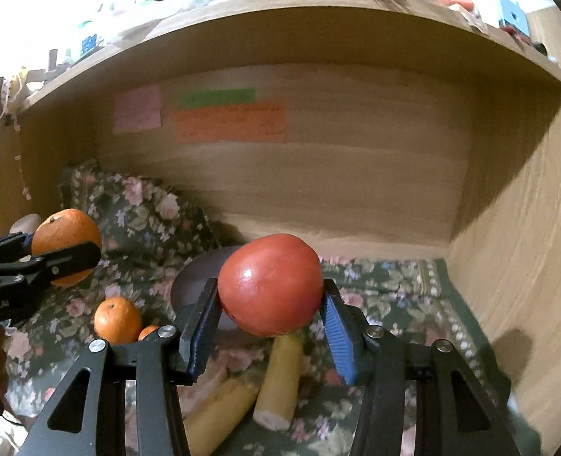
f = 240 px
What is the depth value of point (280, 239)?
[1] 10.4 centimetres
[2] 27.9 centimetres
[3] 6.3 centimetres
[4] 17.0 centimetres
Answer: 1
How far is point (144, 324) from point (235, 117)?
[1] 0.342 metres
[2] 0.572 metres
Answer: 1
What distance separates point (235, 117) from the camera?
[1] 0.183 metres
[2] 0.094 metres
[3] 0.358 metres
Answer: 3
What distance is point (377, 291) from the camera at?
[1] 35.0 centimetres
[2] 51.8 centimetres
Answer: 1
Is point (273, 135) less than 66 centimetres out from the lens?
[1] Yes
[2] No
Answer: 1
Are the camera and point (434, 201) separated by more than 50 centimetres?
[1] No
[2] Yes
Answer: 1
